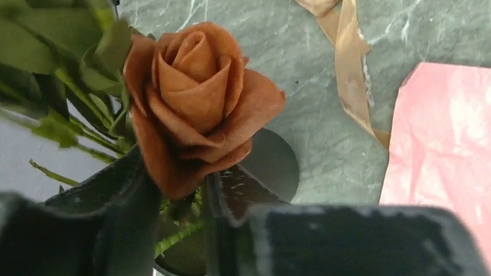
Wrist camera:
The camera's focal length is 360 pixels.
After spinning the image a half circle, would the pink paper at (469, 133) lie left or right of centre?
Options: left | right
left

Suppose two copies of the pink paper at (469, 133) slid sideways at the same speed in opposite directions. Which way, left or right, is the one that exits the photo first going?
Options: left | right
right

